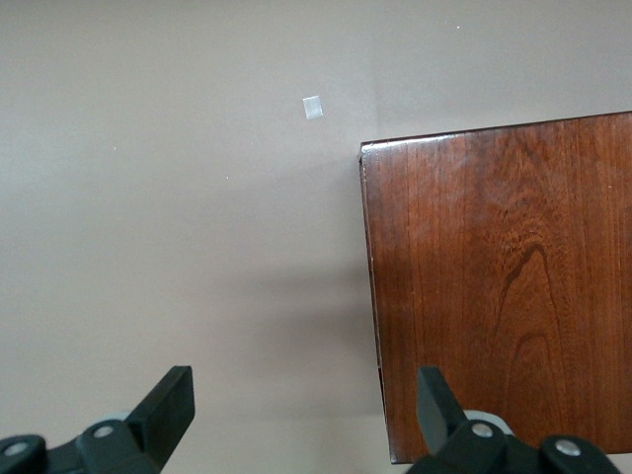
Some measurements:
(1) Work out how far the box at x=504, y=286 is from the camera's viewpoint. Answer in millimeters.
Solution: approx. 374 mm
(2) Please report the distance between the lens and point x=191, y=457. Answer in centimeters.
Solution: approx. 67.5 cm
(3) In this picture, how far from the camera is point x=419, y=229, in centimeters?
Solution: approx. 37.0 cm
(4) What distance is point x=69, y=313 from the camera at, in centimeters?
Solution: approx. 64.7 cm
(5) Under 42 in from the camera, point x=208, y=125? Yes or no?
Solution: yes
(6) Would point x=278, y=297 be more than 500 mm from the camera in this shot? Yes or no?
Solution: yes
